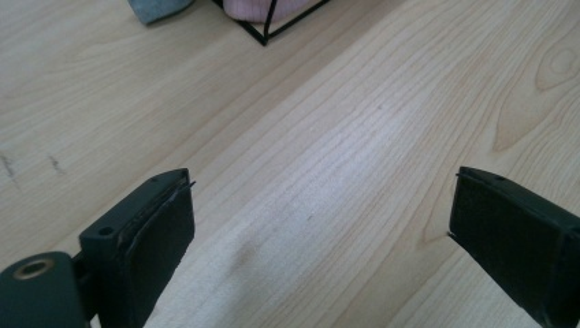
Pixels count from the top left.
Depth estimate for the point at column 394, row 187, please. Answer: 0.159 m
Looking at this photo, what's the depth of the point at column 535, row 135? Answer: 0.170 m
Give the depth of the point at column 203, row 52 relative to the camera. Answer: 0.197 m
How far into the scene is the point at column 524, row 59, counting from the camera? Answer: 0.192 m
